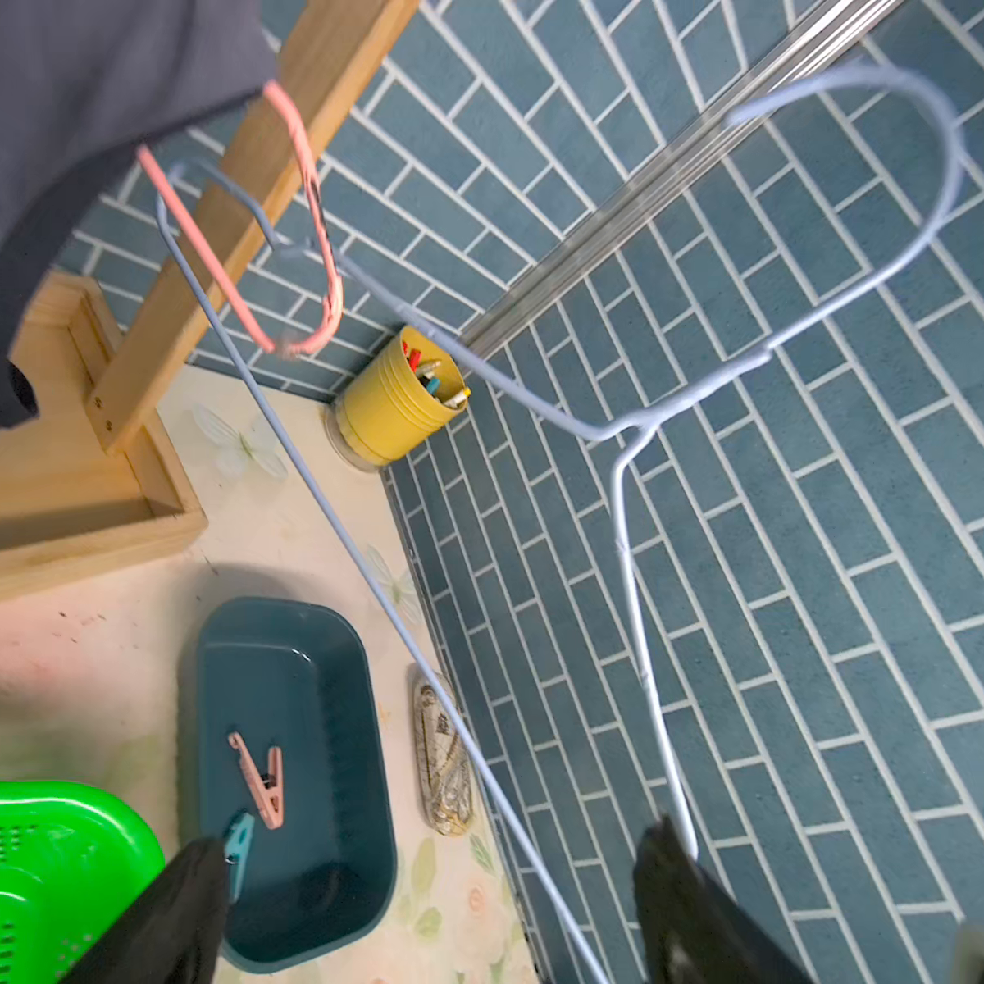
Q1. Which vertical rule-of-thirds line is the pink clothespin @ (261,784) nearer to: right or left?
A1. left

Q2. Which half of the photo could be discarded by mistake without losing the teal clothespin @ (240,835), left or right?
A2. right

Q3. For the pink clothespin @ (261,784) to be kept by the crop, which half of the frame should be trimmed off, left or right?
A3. right

